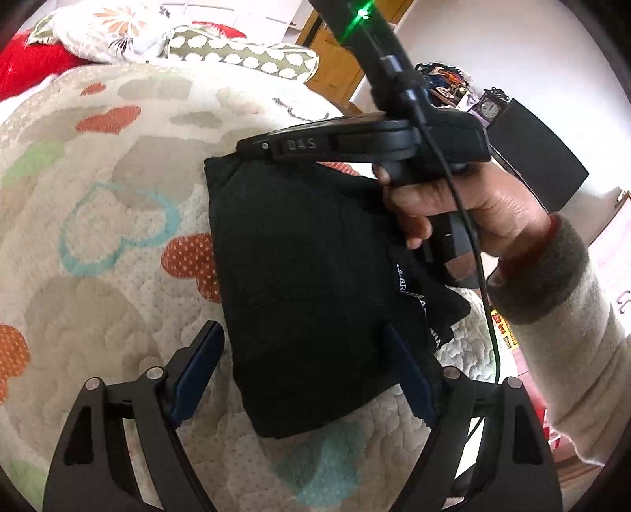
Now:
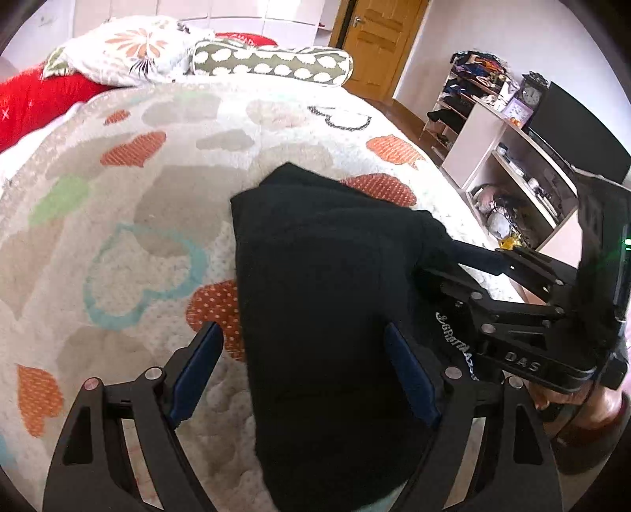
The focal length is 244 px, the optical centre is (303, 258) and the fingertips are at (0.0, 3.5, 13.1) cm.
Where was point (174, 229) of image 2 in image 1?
[150, 188]
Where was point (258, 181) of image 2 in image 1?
[228, 154]
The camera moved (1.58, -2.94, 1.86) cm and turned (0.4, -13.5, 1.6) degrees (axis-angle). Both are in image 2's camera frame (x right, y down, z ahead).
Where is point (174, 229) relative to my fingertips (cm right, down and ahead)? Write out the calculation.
Match in image 1: (150, 188)
Lens distortion: too large to triangulate
Depth ≈ 16.6 cm
Right of the camera ≈ -9.8 cm
Down from the camera ≈ -2.2 cm
From the fingertips = (right, down, depth) - fingertips = (-9.8, -2.2, 16.6) - (0.0, 3.5, 13.1) = (-9.8, -5.7, 3.5) cm
Between the fingers? no
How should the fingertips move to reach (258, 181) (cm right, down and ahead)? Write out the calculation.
Match in image 1: (228, 154)
Lens distortion: too large to triangulate
Depth ≈ 21.4 cm
Right of the camera ≈ -4.2 cm
Down from the camera ≈ -7.1 cm
From the fingertips = (right, down, depth) - fingertips = (-4.2, -7.1, 21.4) - (0.0, 3.5, 13.1) = (-4.2, -10.6, 8.3) cm
Between the fingers? no
